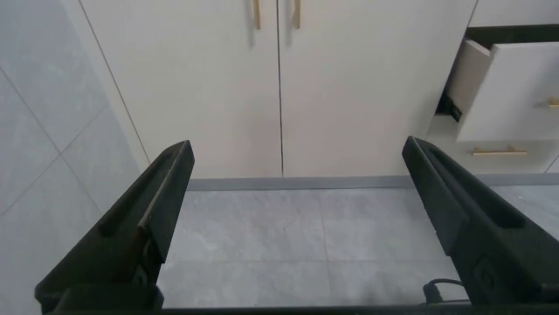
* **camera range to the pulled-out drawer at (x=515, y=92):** 589 millimetres
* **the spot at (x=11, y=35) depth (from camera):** 460 millimetres
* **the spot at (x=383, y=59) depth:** 652 millimetres
